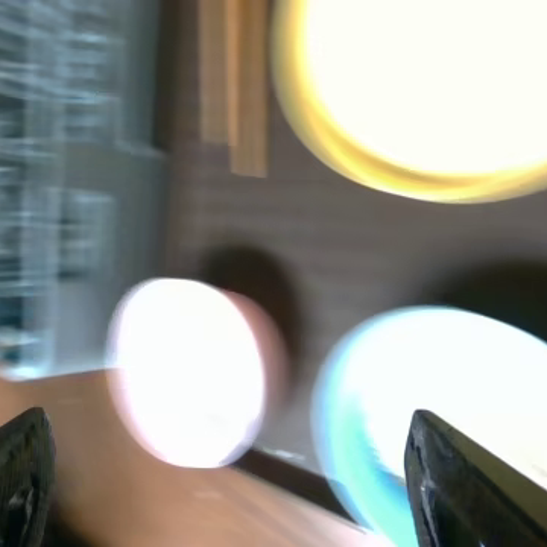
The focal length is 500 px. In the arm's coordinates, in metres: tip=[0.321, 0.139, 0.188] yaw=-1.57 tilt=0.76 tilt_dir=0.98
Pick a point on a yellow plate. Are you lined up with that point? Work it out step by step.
Yellow plate: pixel (341, 38)
Spot straight below the gripper: (451, 338)
Gap right in the image: about -0.069 m
Gap up in the image: about 0.164 m
Image right, in the arm's axes = (cos(yaw), sin(yaw)) = (cos(-1.57), sin(-1.57)) = (0.001, -1.000)
Image up, in the arm's axes = (-sin(yaw), cos(yaw)) = (1.000, 0.001)
Move = gap right * image right + gap up * image up = -0.069 * (0.001, -1.000) + 0.164 * (1.000, 0.001) = (0.164, 0.069) m
Goal = tip + move = (0.321, 0.139) + (0.164, 0.069) = (0.485, 0.208) m
Length of the move = sqrt(0.164^2 + 0.069^2) = 0.178 m
Lined up (within 0.02 m)? 0.178 >= 0.02, so no
